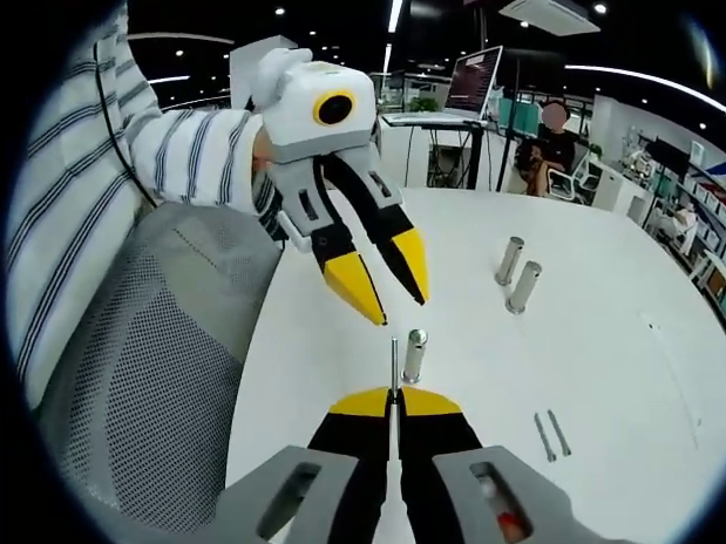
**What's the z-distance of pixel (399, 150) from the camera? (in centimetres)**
184

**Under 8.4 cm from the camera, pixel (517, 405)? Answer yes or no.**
no

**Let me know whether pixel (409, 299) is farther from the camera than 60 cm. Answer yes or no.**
no

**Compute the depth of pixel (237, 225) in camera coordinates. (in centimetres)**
32

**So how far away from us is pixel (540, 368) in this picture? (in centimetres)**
19

